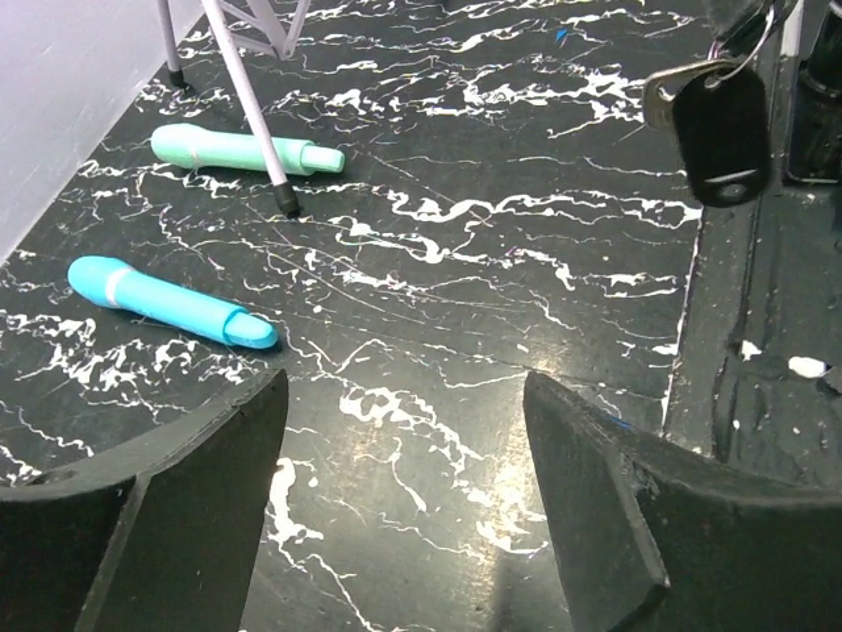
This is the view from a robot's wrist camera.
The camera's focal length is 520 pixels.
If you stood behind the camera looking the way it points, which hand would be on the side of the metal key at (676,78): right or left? right
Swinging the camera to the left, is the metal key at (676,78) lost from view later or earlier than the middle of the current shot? earlier
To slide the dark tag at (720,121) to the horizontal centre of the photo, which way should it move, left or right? left
